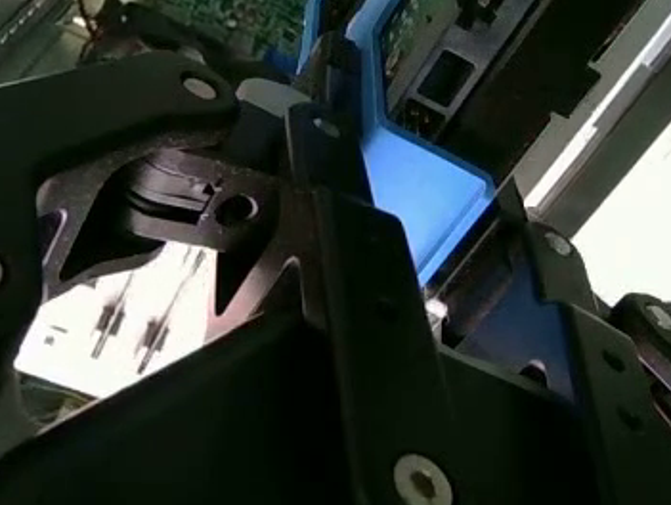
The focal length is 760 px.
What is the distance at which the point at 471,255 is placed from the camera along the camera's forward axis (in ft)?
0.449

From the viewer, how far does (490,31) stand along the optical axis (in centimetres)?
12.8

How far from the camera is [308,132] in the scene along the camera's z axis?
0.372 ft

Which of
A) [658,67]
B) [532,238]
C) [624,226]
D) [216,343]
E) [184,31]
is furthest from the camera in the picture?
[624,226]

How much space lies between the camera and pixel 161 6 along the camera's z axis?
42.6cm

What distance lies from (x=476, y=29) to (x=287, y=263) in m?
0.060

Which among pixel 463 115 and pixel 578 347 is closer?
pixel 578 347

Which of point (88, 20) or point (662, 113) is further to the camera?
point (88, 20)

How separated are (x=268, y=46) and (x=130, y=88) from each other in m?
0.356

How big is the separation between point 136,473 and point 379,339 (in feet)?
0.090

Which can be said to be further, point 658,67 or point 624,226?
point 624,226

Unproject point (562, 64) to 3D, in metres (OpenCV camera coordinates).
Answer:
(0.040, -0.033, 0.129)

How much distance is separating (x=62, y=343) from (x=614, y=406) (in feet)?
1.890

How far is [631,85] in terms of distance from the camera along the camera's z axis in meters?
0.290

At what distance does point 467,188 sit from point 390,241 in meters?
0.041

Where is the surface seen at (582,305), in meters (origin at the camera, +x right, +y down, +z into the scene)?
(0.037, 0.008, 0.115)

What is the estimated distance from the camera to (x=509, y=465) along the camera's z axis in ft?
0.271

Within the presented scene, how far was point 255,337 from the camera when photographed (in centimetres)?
8.3

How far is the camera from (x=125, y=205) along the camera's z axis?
10.4cm

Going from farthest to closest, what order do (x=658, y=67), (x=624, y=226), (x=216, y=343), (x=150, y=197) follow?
(x=624, y=226)
(x=658, y=67)
(x=150, y=197)
(x=216, y=343)

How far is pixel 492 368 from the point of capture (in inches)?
3.79

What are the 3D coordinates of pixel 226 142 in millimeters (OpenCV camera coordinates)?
(-16, -16, 109)
